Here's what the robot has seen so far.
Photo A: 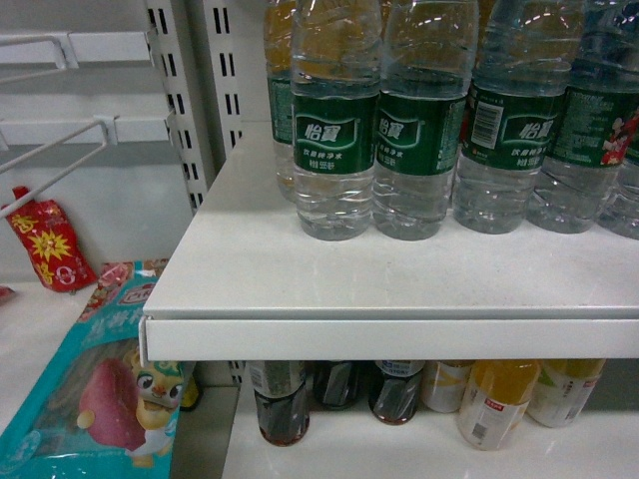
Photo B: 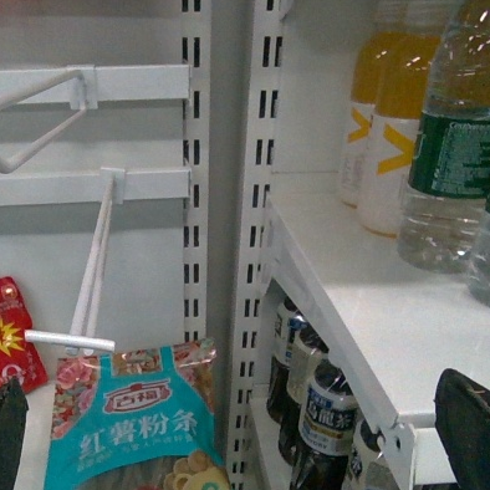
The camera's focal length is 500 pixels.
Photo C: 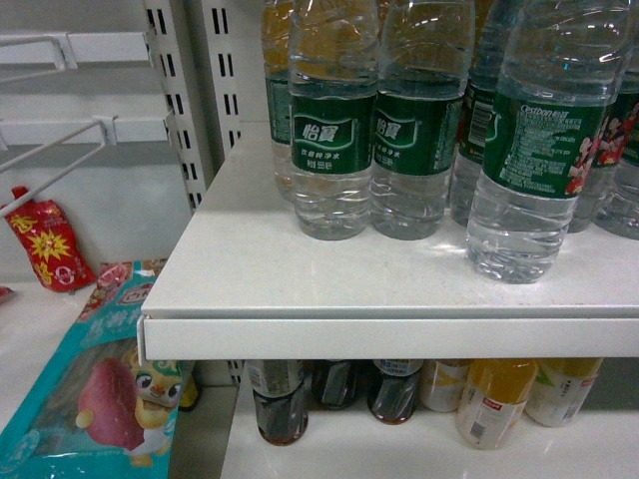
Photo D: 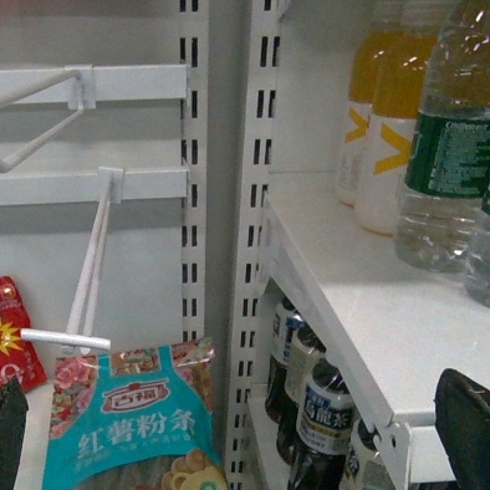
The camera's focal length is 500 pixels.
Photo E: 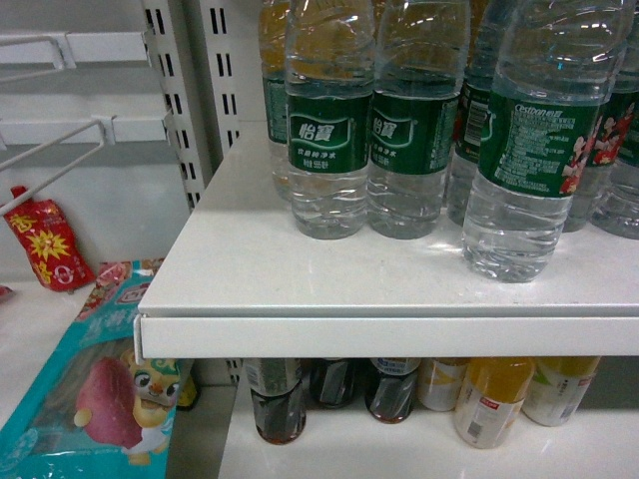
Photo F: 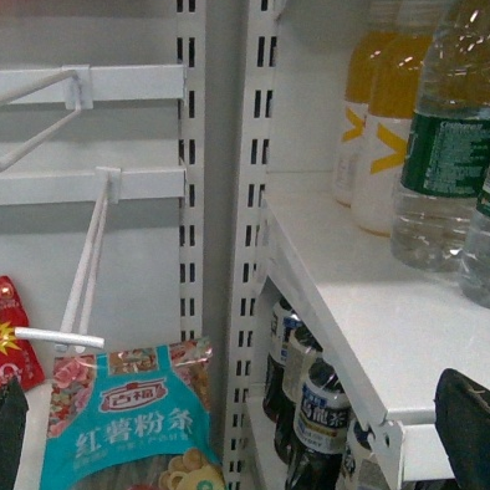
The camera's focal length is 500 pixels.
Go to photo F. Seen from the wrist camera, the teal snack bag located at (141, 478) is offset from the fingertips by 4.7 cm to the left.
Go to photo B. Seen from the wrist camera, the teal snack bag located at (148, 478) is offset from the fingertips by 4.0 cm to the left.
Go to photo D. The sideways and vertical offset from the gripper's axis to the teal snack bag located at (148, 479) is 4.0 cm to the left and 30.5 cm down.
